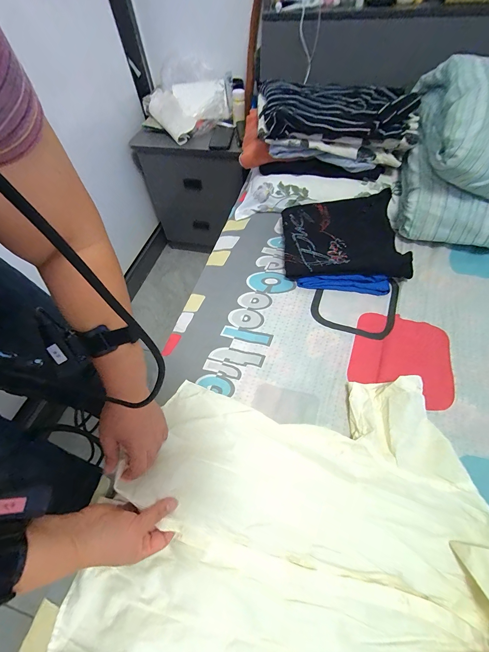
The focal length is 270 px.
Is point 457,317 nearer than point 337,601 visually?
No

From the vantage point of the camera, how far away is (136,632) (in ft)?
1.123

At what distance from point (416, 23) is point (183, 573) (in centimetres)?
151.6

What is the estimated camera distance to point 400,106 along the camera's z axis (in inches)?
27.24

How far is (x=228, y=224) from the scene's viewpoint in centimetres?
83.7

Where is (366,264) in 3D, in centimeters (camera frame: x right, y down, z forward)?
(28.2, -14.3, 63.3)

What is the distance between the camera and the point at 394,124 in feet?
2.209

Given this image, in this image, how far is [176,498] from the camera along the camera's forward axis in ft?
1.228

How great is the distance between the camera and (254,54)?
102.8 cm

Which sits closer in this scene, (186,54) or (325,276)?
(325,276)

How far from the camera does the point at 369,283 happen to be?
2.092 feet

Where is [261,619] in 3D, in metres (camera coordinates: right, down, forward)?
(0.021, 0.369, 0.344)

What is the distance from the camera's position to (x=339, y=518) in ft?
1.305

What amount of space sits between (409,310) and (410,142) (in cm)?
44.7

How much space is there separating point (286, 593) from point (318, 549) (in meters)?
0.066

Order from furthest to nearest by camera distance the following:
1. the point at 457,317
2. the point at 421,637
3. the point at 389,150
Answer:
1. the point at 389,150
2. the point at 457,317
3. the point at 421,637

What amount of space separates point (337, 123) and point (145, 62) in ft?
3.314

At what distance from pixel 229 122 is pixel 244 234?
0.650 m

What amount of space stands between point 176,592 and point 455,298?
29.29 inches

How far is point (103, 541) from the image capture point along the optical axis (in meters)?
0.306

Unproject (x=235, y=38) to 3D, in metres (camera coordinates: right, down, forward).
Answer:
(-0.035, -1.112, 1.056)

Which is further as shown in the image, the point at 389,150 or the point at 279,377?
the point at 389,150

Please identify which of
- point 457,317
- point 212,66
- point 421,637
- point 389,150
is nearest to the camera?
point 421,637
